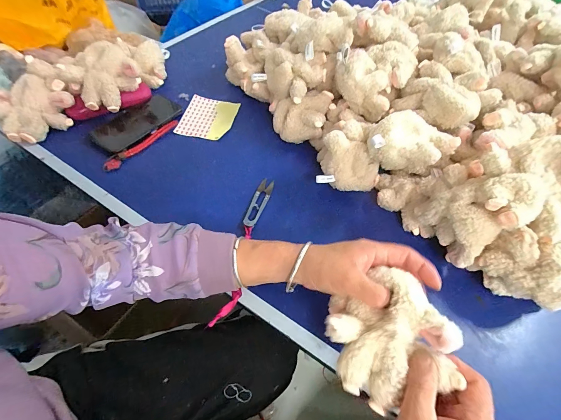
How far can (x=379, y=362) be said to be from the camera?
254 mm

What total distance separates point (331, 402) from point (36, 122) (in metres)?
0.93

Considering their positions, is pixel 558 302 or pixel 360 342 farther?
pixel 558 302

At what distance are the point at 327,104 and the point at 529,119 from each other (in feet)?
0.94

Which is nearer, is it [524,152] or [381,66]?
[524,152]

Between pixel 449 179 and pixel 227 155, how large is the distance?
355mm

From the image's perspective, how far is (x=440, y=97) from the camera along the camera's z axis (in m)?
0.41

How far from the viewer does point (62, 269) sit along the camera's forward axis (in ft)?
0.81

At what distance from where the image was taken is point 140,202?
435 millimetres

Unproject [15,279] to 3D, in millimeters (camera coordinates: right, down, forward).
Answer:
(-201, 53, 213)

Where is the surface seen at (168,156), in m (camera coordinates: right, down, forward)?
(-0.202, -0.096, 0.505)

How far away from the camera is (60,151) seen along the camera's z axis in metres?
0.48

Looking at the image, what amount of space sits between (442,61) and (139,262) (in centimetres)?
53.0

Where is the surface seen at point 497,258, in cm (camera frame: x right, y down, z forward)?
(26.9, 6.1, 34.7)

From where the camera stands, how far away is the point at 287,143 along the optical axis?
1.737 ft

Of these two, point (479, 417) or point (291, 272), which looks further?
point (291, 272)

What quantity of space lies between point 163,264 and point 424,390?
0.924ft

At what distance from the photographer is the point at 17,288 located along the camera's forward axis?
0.21 meters

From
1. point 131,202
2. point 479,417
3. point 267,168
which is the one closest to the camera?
point 479,417

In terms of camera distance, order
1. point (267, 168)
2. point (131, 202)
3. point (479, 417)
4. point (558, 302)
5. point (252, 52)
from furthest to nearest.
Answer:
point (252, 52) → point (267, 168) → point (131, 202) → point (558, 302) → point (479, 417)

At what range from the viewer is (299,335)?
342 mm

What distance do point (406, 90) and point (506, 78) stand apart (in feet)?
0.51

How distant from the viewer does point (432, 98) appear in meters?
0.43
